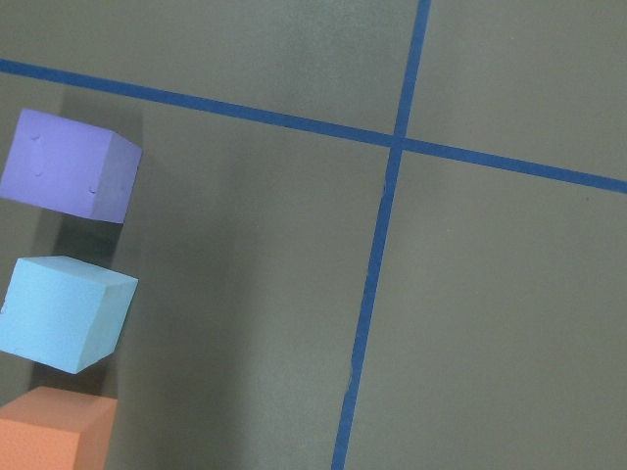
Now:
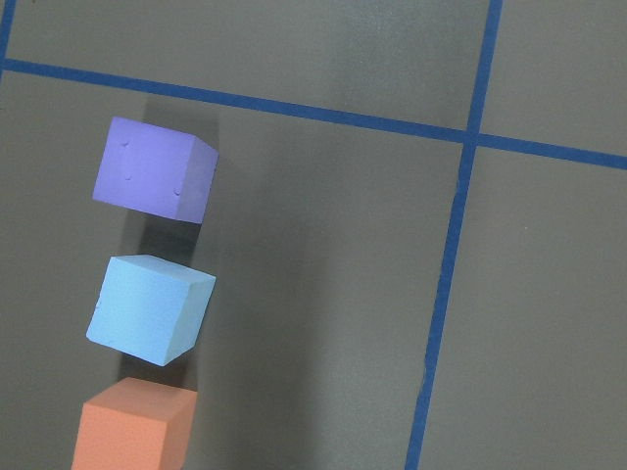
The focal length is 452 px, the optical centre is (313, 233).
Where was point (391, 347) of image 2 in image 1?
[318, 348]
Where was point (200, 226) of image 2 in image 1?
[121, 226]
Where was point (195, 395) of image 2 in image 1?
[115, 402]
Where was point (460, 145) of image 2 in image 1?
[387, 149]
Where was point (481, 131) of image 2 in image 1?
[407, 136]
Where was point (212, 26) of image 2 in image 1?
[136, 18]
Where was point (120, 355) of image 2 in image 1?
[31, 363]
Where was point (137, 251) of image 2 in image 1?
[51, 252]
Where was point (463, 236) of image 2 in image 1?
[389, 238]
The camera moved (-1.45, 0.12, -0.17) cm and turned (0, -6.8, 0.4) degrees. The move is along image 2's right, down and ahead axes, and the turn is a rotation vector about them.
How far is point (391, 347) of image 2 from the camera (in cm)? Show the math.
In image 1: (318, 348)
Lens distortion: small
Without the rotation = (318, 348) rotated by (0, 6.8, -0.4) degrees = (373, 349)
Shift in x = 373 - 391 = -18 px
Pixels from centre = 373 - 313 = 60 px
Depth = (focal length · move right - pixels from centre · move ahead) / shift = (452 · (-1.45) - 60 · (-0.17)) / (-18) = (-655.4 - (-10.2)) / (-18) = -645.2 / (-18) = 35.8 cm
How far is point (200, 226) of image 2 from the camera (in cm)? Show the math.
In image 1: (121, 226)
Lens distortion: small
Without the rotation = (121, 226) rotated by (0, 6.8, -0.4) degrees = (182, 227)
Shift in x = 182 - 200 = -18 px
Pixels from centre = 182 - 313 = -131 px
Depth = (focal length · move right - pixels from centre · move ahead) / shift = (452 · (-1.45) - (-131) · (-0.17)) / (-18) = (-655.4 - 22.27) / (-18) = -677.67 / (-18) = 37.6 cm
